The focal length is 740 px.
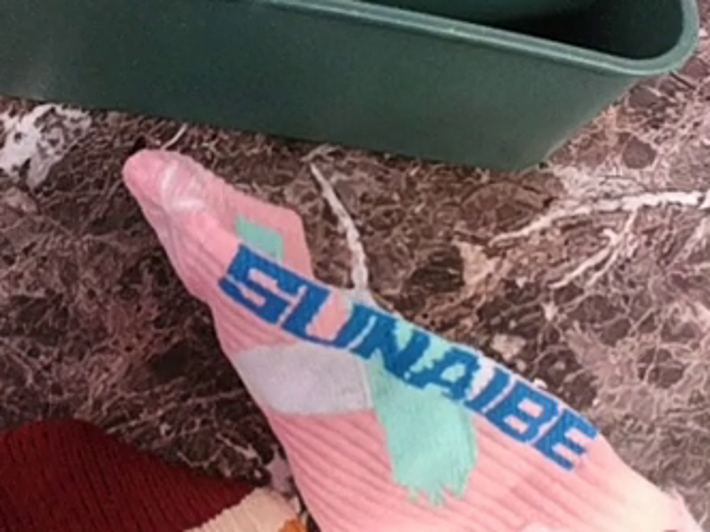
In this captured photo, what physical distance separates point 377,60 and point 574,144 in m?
0.11

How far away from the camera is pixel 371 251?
0.761 feet

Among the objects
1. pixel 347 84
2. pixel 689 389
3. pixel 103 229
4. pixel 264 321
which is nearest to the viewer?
pixel 264 321

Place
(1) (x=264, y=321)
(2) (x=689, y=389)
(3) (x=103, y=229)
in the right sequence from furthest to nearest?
1. (2) (x=689, y=389)
2. (3) (x=103, y=229)
3. (1) (x=264, y=321)

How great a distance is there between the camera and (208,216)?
147mm

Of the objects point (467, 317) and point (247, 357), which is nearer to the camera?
point (247, 357)

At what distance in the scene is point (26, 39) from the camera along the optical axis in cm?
18.2

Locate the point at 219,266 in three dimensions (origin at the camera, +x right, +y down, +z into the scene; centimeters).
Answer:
(-2.8, 0.0, 14.9)

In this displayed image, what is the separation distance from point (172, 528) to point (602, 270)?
6.43 inches

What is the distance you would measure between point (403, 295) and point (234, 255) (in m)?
0.09

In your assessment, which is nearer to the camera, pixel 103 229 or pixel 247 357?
pixel 247 357

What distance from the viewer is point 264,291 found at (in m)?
0.15

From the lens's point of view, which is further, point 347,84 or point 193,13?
point 347,84

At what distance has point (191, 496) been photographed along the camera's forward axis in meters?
0.18

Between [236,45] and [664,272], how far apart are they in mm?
170

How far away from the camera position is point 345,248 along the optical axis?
0.757ft

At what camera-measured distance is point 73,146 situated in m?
0.22

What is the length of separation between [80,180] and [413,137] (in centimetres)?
10.6

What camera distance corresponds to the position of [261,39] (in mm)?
176

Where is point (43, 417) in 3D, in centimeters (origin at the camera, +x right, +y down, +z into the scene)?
(-8.9, 4.5, 19.6)

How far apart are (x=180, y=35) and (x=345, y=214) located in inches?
3.25

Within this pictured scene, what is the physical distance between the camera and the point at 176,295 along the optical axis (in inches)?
8.48

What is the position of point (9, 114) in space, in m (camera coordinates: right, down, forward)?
(-0.115, -0.048, 0.222)
